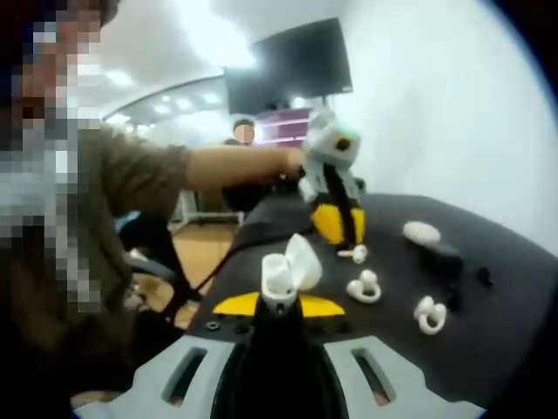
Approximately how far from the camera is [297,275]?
0.104m

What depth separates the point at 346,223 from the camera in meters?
0.226

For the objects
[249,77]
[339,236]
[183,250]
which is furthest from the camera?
[183,250]

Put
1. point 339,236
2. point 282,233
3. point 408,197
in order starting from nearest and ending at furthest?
point 339,236, point 282,233, point 408,197

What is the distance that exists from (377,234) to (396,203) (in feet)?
0.973

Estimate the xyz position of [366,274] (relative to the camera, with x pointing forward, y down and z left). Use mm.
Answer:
(134, 53, -72)

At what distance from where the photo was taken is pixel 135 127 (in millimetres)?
2308

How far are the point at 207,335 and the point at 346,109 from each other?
67.27 inches

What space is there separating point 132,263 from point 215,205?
2.300 meters

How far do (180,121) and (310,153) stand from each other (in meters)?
2.914

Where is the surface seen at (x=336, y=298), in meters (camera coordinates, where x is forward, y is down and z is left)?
(0.130, 0.070, -0.045)

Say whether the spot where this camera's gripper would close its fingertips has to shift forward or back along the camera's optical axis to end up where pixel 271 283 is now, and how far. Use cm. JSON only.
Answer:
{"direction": "back", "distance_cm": 2.6}

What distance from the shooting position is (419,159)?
2.067 ft

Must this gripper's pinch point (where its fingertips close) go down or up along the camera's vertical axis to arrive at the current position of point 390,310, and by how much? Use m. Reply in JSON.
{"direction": "down", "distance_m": 0.020}

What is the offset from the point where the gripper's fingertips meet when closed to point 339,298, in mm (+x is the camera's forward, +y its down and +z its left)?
(1, 15, -36)

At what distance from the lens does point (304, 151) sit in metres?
0.259

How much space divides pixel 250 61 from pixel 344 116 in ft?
3.516

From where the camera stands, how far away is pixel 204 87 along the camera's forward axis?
7.079 ft

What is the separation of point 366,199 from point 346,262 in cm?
41.0

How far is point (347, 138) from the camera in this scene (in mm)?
222

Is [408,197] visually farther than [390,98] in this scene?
No

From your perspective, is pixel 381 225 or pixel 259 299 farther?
pixel 381 225

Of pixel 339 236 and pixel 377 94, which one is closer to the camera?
pixel 339 236

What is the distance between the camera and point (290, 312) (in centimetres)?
9.7

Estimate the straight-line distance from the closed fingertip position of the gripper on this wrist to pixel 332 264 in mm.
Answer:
69

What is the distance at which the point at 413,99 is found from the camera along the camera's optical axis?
56.5 cm

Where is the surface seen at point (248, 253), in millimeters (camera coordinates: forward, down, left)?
(212, 52, 38)
